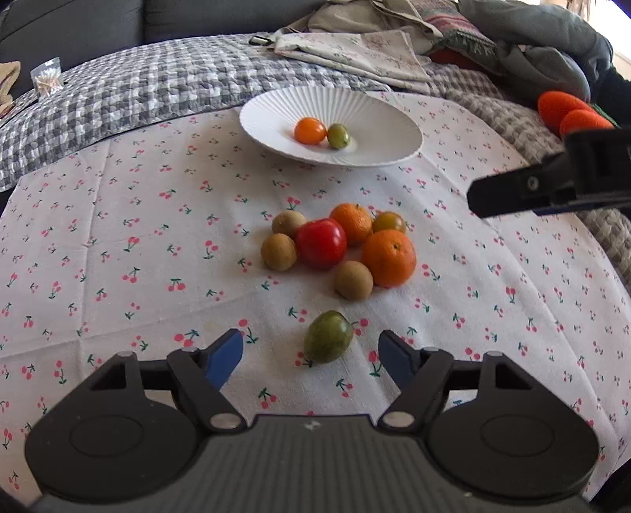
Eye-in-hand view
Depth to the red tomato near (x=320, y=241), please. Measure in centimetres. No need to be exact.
Somewhere near 21 centimetres.
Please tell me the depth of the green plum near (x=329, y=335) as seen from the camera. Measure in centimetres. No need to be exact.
Around 16 centimetres.
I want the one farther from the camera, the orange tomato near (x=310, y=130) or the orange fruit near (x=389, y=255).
The orange tomato is the more distant one.
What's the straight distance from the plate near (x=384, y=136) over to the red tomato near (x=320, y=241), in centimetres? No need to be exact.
I get 21 centimetres.
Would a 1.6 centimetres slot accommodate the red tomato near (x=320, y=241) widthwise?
no
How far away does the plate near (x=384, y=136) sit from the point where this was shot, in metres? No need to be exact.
I'd estimate 0.34 metres.
